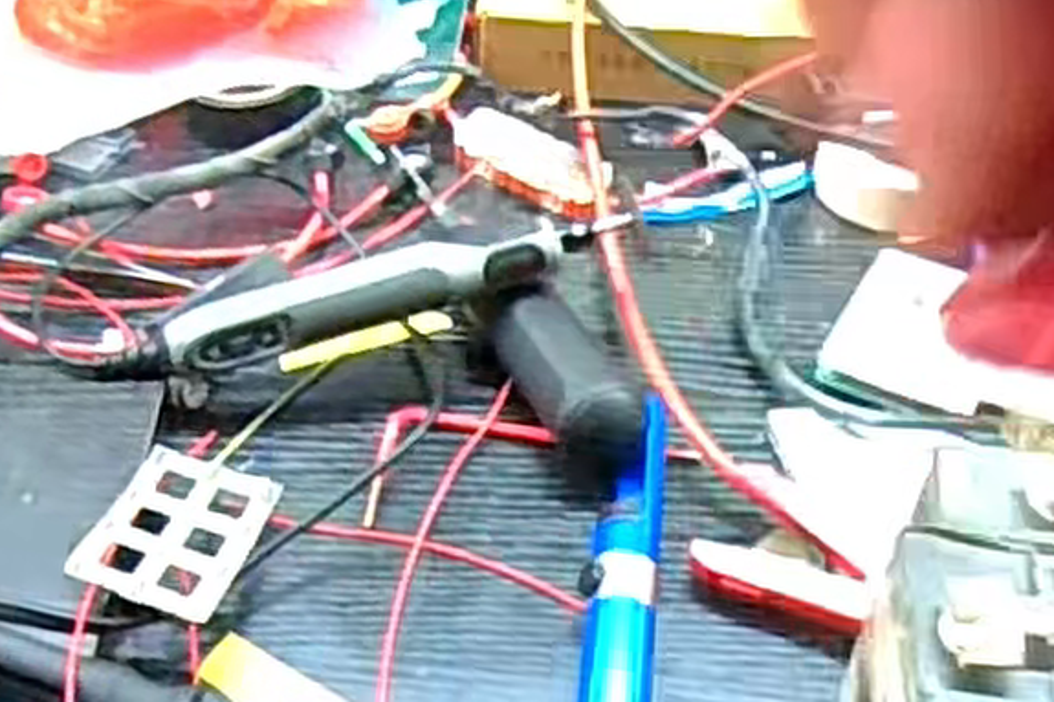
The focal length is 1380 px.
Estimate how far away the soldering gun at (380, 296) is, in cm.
46.5
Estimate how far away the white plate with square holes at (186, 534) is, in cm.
41.8
